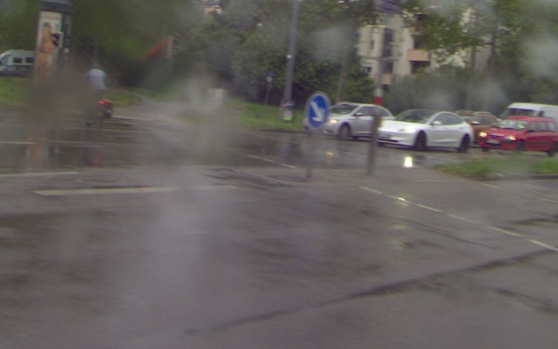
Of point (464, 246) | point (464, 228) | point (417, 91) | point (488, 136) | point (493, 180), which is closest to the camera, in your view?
point (464, 246)

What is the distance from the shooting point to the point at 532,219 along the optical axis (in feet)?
33.7

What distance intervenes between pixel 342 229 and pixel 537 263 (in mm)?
2102

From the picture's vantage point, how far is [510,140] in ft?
87.9

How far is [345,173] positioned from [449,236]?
5158 millimetres

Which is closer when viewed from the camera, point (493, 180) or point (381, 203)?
point (381, 203)

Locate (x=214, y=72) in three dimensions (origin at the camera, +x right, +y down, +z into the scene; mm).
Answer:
(-5839, -8918, 60313)

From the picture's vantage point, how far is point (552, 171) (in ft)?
57.9

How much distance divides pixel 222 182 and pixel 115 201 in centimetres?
240

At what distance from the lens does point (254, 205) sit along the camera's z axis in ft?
27.8

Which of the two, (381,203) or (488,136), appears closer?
(381,203)

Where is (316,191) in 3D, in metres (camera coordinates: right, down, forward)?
(0.56, 0.24, 10.22)

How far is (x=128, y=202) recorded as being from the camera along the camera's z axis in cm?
779

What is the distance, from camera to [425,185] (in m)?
12.7

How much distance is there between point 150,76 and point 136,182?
57014 millimetres

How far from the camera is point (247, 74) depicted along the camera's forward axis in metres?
53.6

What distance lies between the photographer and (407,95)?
58.7 m

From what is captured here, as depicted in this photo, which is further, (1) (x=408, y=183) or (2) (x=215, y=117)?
(2) (x=215, y=117)

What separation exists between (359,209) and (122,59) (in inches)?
2415

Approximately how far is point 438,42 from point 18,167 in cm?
3072

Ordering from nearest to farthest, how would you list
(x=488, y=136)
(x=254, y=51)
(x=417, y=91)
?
1. (x=488, y=136)
2. (x=254, y=51)
3. (x=417, y=91)

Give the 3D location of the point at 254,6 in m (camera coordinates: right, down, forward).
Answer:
(-1.28, -8.60, 35.17)

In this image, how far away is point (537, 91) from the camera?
53986 millimetres
